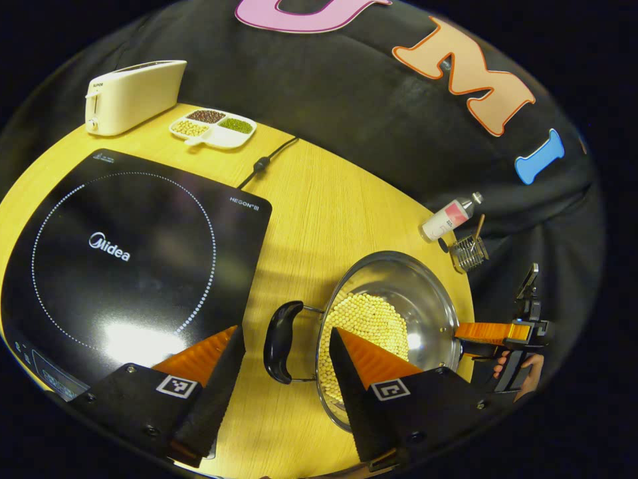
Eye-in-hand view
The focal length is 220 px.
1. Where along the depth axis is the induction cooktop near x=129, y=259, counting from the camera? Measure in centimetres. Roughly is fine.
Depth: 12 centimetres.
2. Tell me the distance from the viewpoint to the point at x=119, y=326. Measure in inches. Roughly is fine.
I'd estimate 3 inches.
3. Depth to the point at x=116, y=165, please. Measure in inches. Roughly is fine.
I'd estimate 5 inches.
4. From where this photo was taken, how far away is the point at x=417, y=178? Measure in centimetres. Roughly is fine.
It's roughly 50 centimetres from the lens.
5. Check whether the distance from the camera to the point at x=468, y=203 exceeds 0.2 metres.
yes
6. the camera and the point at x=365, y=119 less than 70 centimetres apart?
yes
